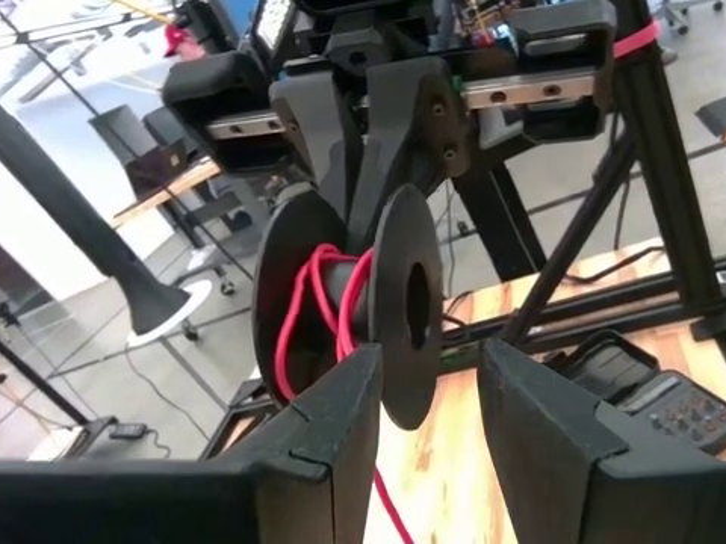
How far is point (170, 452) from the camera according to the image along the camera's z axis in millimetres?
2510

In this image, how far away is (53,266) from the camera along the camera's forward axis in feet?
15.12

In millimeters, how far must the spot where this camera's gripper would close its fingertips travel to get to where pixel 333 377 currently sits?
34

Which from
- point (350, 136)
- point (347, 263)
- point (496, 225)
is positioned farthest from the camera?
point (496, 225)

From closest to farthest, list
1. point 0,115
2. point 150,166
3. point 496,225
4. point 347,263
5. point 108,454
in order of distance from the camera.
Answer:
point 347,263 → point 496,225 → point 0,115 → point 108,454 → point 150,166

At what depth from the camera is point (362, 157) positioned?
0.631ft

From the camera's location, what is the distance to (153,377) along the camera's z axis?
3428mm

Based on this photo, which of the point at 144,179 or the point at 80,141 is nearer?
the point at 144,179

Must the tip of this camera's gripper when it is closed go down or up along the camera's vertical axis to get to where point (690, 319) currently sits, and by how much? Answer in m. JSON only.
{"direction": "down", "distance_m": 0.034}

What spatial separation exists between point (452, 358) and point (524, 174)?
8.542ft

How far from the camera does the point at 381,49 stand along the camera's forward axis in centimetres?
19.3

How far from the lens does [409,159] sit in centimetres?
18.8

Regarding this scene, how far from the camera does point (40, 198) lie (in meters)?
1.84

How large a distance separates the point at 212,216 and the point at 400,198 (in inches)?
145.44

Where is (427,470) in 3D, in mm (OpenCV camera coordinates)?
(75, 232, 564)

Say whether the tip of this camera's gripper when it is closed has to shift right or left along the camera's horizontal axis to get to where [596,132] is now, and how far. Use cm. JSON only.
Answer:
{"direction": "right", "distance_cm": 8.6}

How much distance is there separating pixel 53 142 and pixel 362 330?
4549mm

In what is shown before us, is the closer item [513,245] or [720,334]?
[720,334]

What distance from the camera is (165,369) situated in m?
3.42

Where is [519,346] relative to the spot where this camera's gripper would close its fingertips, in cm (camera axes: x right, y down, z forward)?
(18.9, 7.8, 52.1)

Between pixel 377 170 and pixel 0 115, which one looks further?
pixel 0 115

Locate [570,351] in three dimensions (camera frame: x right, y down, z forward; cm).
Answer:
(25.7, 9.8, 58.8)

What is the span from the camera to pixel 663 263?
0.63 m

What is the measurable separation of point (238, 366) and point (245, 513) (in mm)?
3010

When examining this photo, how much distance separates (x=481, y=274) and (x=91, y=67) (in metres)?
3.84

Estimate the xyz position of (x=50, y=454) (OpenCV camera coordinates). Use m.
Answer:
(-1.734, 1.015, 2.793)

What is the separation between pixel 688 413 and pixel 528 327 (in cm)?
21.0
